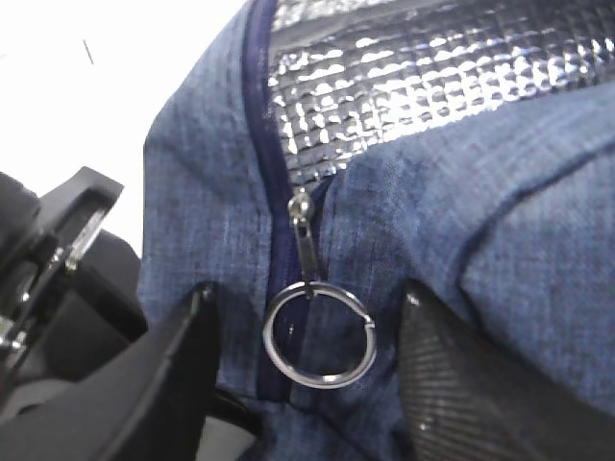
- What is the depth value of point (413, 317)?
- 0.103m.
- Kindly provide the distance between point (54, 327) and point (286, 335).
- 0.083m.
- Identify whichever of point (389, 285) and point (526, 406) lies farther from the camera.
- Point (389, 285).
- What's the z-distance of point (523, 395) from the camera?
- 0.071m.
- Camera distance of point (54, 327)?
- 0.153m.
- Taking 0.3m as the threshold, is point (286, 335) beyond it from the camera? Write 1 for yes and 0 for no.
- 0
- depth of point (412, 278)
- 0.113m.
